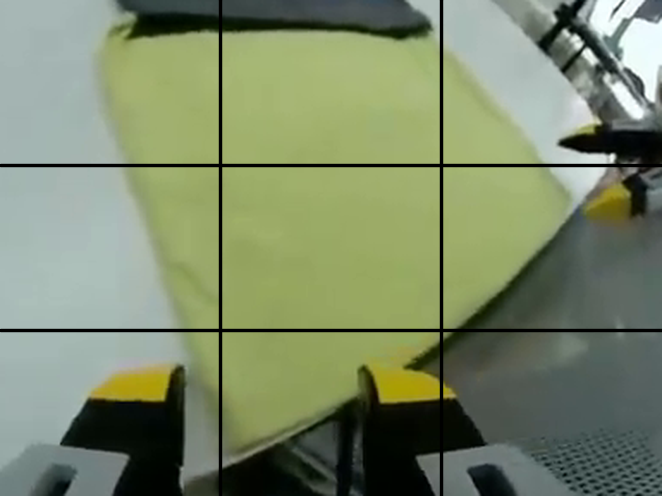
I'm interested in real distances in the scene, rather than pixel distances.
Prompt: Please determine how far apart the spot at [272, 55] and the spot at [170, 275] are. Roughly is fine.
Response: 7 in

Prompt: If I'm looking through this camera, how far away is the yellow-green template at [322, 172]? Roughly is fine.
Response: 8 in

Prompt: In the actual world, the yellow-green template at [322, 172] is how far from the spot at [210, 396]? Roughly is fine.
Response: 5 in

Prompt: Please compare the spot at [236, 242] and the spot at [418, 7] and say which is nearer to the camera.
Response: The spot at [236, 242]

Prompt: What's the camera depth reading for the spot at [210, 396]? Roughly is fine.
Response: 5 in

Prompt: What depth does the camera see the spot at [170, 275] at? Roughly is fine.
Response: 5 in

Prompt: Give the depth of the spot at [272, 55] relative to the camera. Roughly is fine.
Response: 9 in

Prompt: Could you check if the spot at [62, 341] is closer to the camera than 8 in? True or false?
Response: True

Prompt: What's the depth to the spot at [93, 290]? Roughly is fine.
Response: 5 in

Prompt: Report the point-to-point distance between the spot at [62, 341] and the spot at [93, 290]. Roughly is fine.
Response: 1 in

